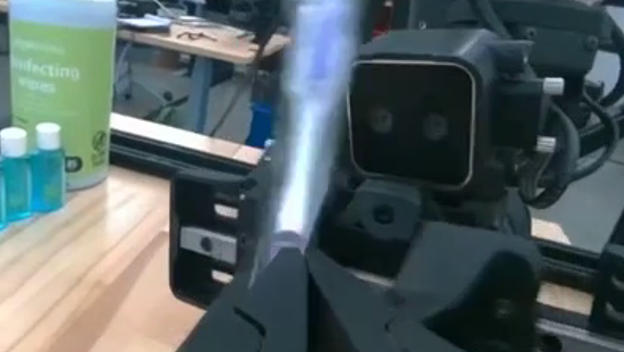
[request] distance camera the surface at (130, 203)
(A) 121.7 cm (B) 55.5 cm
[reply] (B)
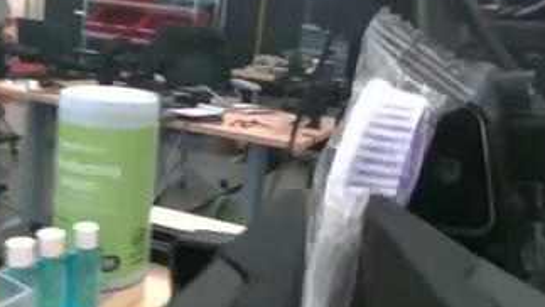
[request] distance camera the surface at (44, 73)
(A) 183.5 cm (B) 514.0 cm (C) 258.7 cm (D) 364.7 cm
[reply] (C)
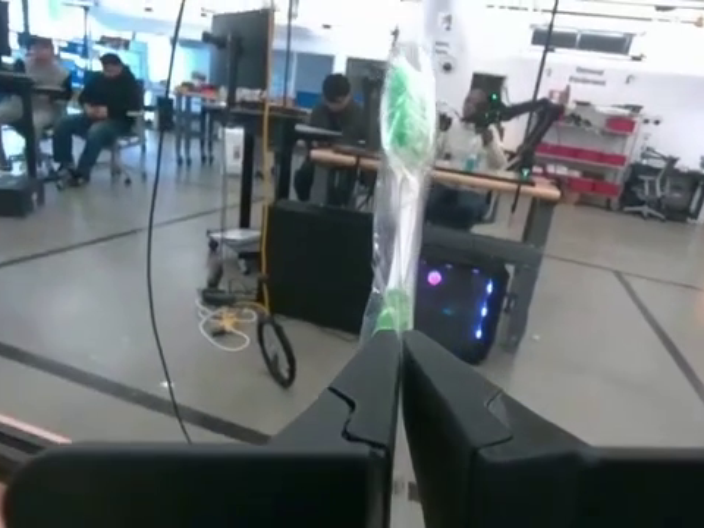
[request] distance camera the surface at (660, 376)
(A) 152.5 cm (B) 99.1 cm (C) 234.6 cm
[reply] (C)
